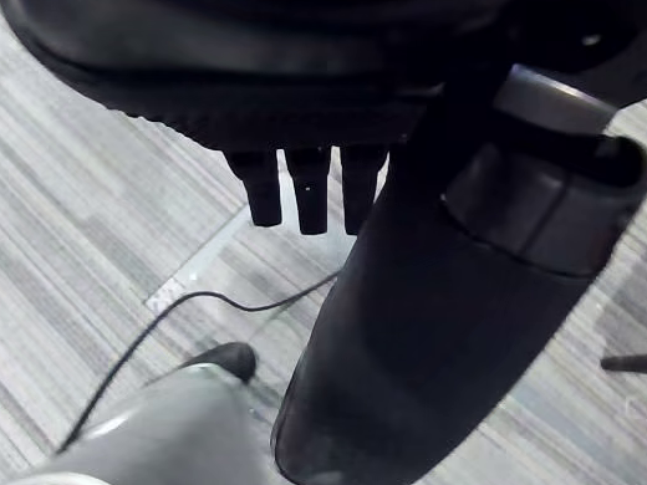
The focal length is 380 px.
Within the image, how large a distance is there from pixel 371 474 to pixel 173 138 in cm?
70.5

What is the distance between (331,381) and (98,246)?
2.245 feet

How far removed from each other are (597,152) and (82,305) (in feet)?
2.435

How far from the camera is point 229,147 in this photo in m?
0.091

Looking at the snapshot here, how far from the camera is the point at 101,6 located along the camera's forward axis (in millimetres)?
49

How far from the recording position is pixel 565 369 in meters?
0.642

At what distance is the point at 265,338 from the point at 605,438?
0.600 metres

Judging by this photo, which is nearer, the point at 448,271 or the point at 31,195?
the point at 448,271

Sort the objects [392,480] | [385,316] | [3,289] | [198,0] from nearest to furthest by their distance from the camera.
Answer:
[198,0], [385,316], [392,480], [3,289]

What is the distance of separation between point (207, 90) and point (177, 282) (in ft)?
2.092

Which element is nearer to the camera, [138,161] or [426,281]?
[426,281]

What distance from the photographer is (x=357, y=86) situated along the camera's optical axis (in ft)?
0.195

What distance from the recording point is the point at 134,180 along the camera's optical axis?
68.8 centimetres

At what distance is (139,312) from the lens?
643mm

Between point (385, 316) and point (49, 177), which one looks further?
point (49, 177)

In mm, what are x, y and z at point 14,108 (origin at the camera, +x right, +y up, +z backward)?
(-560, 243, -712)

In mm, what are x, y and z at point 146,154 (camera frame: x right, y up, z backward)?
(-319, 159, -698)

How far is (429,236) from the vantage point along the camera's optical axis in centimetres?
6.4

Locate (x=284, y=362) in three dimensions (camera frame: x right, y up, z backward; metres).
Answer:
(-0.064, -0.198, -0.630)

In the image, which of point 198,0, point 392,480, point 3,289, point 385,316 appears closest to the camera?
point 198,0

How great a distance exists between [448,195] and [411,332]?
0.098 ft

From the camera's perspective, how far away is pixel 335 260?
0.671 metres

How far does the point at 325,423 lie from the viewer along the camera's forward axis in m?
0.104
